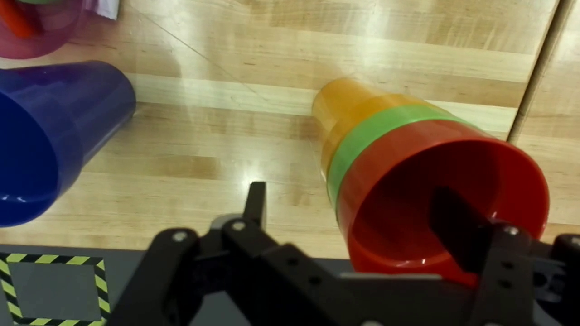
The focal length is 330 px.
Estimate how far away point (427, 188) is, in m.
0.20
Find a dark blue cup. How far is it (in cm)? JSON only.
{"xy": [67, 102], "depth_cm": 20.3}
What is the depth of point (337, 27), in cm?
30.0
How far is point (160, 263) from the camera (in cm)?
9.8
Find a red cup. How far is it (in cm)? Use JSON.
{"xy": [488, 172], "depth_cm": 17.0}
